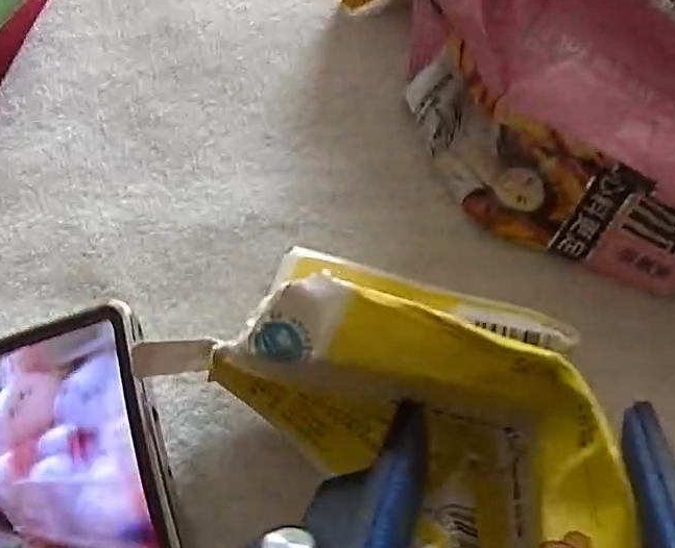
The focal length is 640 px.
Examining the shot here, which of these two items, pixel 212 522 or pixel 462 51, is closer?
pixel 212 522

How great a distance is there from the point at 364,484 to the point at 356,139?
0.359ft

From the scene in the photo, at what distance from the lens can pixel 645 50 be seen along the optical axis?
5.31 inches

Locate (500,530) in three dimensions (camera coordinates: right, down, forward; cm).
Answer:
(2.5, 4.2, 9.7)

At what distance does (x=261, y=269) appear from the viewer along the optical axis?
6.38 inches

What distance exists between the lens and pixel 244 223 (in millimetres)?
169

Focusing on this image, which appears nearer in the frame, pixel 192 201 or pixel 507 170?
pixel 507 170

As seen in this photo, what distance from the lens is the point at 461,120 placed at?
0.162 metres

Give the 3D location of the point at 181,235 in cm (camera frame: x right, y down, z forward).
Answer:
(-4.2, -1.0, 16.9)

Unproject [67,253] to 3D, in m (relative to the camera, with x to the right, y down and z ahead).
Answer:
(-0.078, -0.005, 0.171)

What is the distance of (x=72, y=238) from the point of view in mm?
173

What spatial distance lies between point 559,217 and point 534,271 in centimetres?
1.5

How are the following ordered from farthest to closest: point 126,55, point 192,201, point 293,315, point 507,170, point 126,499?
1. point 126,55
2. point 192,201
3. point 507,170
4. point 126,499
5. point 293,315

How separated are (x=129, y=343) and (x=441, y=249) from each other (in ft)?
0.260

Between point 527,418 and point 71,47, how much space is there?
203 mm

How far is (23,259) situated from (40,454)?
6.4cm

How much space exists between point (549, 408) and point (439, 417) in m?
0.019

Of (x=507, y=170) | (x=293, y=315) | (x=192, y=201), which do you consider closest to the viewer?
(x=293, y=315)

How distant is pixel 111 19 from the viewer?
217 millimetres

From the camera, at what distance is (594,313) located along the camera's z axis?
14.6cm

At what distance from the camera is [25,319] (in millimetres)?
163

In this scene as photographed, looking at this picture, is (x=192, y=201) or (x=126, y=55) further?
(x=126, y=55)

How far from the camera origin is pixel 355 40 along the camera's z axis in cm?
19.8
